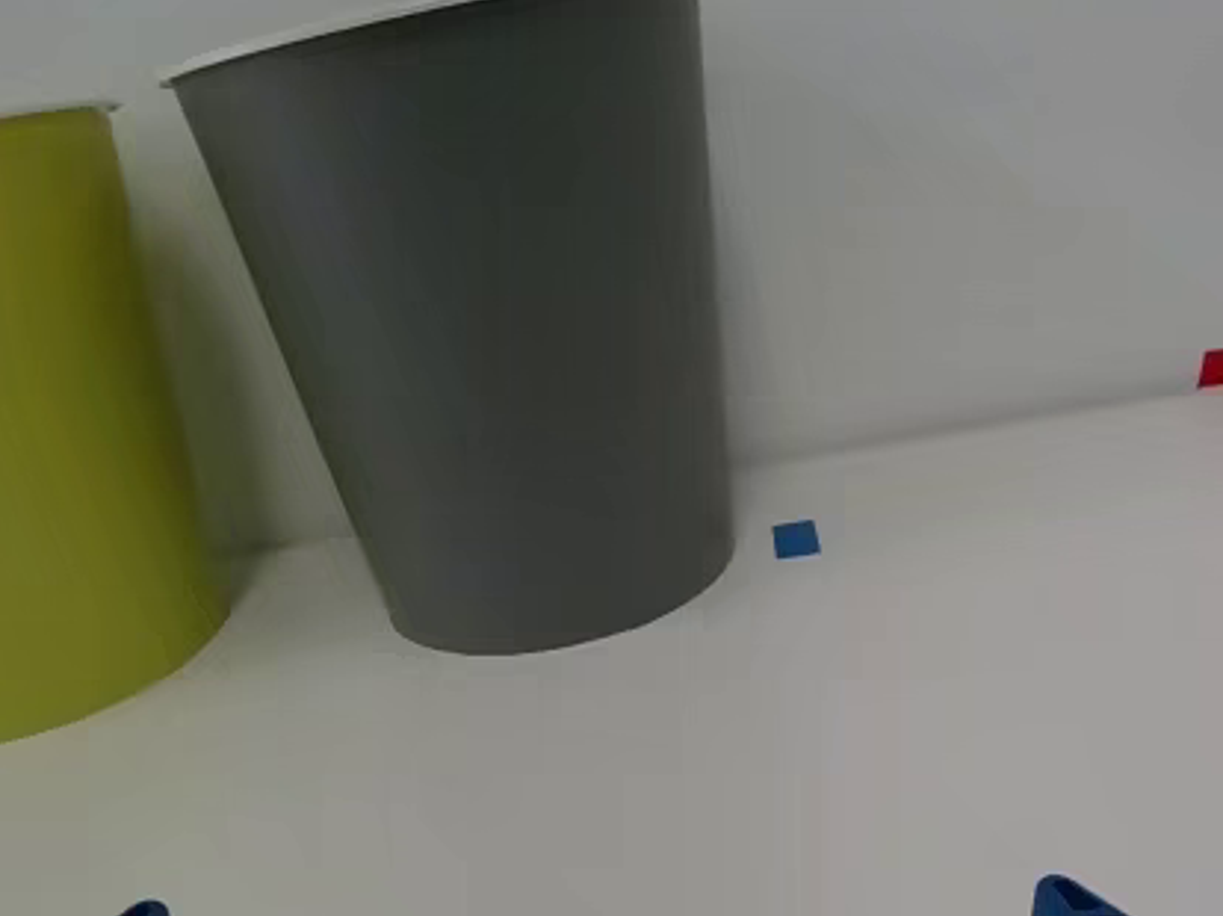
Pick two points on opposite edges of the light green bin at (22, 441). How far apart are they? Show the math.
Physical size ~ 24.2 cm
Edges: (78, 107), (78, 719)
Apparent size = 719 - 107 = 612 px
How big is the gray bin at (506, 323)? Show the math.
Physical size ~ 23.1 cm
Edges: (428, 3), (549, 648)
Apparent size = sqrt((549 - 428)**2 + (648 - 3)**2) = 656 px
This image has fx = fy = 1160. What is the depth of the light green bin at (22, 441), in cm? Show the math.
Depth = focal length * physical size / apparent size = 1160 * 24.2 / 612 = 45.9 cm
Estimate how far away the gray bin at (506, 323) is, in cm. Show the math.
Depth = focal length * physical size / apparent size = 1160 * 23.1 / 656 = 40.8 cm
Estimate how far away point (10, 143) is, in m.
0.407
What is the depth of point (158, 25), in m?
0.525
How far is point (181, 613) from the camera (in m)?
0.514
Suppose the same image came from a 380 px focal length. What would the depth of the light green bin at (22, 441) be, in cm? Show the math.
Depth = focal length * physical size / apparent size = 380 * 24.2 / 612 = 15.0 cm
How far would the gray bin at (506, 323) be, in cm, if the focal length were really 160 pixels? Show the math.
Depth = focal length * physical size / apparent size = 160 * 23.1 / 656 = 5.6 cm
